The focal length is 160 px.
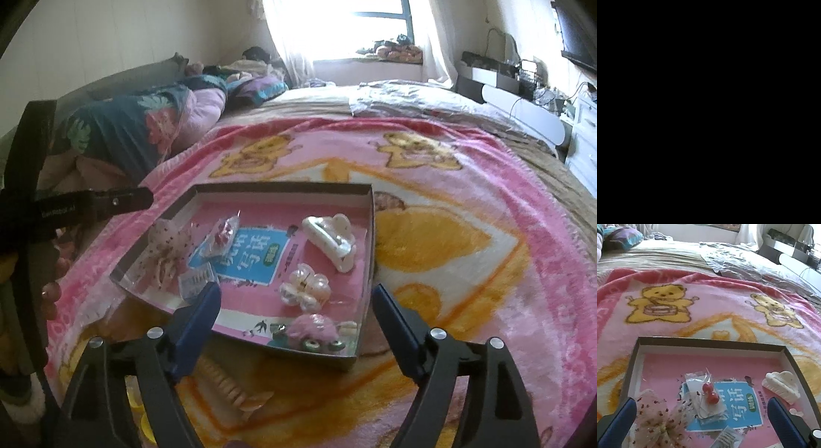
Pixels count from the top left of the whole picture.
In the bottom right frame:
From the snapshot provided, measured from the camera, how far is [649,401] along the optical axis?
17.2 centimetres

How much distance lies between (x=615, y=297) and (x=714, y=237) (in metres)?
2.508

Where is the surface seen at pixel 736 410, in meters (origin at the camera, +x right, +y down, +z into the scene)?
(0.042, 0.112, 0.229)

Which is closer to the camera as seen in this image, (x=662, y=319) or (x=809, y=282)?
(x=662, y=319)

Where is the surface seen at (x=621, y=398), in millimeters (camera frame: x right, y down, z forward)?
(-109, 76, 172)

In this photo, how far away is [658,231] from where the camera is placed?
2087 mm

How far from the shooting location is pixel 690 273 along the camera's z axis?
0.595 metres

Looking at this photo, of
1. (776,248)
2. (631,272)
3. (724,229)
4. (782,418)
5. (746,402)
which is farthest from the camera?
(724,229)

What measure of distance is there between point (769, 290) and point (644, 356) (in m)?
0.584

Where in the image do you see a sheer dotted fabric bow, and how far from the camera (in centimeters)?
[658,430], 16.1 centimeters

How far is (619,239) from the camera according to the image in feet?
2.774

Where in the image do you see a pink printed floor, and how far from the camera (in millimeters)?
(763, 363), 327 millimeters

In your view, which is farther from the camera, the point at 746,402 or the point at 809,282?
the point at 809,282

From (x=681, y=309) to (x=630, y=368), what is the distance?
0.237 metres

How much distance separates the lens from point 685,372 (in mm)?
269

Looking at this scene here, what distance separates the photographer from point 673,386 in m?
0.243

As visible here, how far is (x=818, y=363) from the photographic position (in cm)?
37.0

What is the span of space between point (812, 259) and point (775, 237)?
0.840 metres

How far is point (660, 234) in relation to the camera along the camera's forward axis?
1.979 metres
